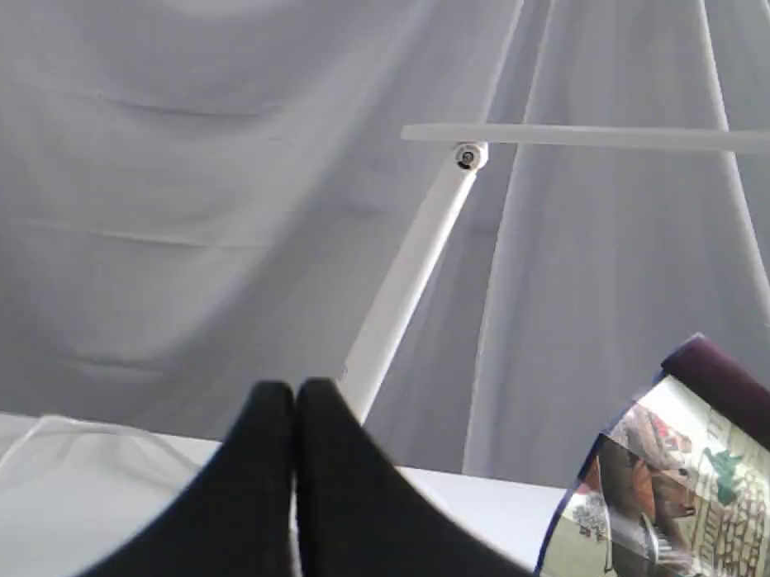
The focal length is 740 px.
Q1. Up or down in the image to point at the folding fan @ x=692, y=486? Reply in plain English.
A1. Move the hand down.

Q2. left or right for the folding fan @ x=692, y=486
Reply in plain English.
A2. Right, as far as I can tell.

Q3. What forward distance along the approach axis separates the fingertips from the folding fan @ x=692, y=486? [metres] Reply in plain English.
A3. Roughly 0.234 m ahead of the tips.

